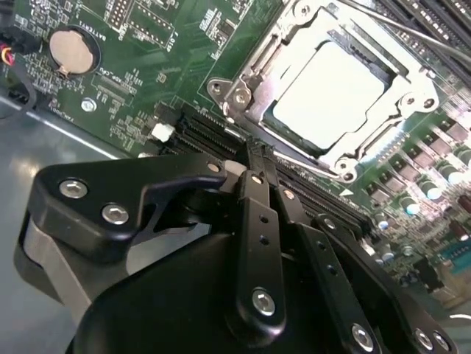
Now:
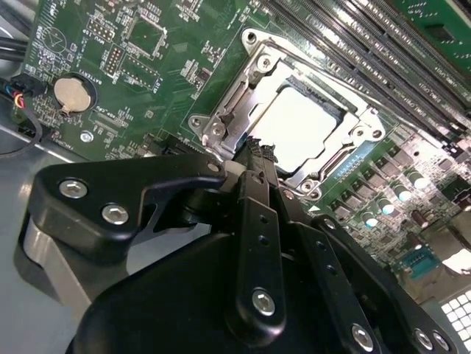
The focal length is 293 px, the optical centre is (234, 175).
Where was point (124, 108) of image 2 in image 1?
[132, 70]
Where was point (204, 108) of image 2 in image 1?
[227, 69]
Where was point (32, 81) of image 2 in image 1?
[23, 35]
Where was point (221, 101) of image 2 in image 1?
[247, 61]
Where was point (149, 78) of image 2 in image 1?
[161, 33]
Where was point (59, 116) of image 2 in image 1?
[57, 79]
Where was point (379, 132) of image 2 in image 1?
[431, 101]
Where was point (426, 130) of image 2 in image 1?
out of view
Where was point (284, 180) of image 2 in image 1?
[316, 158]
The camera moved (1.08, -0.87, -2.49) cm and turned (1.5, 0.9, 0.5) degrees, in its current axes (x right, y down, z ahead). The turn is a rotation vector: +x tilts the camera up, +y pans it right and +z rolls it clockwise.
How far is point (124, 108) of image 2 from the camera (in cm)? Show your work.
In image 1: (132, 70)
Lens distortion: small
Corrected for the turn = (132, 70) rotated by (-1.5, -0.9, -0.5) degrees = (127, 79)
Parallax in y = 79 - 108 = -29 px
Pixels from centre = 79 - 175 = -96 px
Depth = (focal length * move down - pixels from centre * move ahead) / parallax = (293 * (-0.87) - (-96) * (-2.49)) / (-29) = (-254.91 - 239.04) / (-29) = -493.95 / (-29) = 17.0 cm
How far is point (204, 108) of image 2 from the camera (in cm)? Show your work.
In image 1: (227, 69)
Lens distortion: small
Corrected for the turn = (227, 69) rotated by (-1.5, -0.9, -0.5) degrees = (222, 78)
Parallax in y = 78 - 108 = -30 px
Pixels from centre = 78 - 175 = -97 px
Depth = (focal length * move down - pixels from centre * move ahead) / parallax = (293 * (-0.87) - (-97) * (-2.49)) / (-30) = (-254.91 - 241.53) / (-30) = -496.44 / (-30) = 16.5 cm
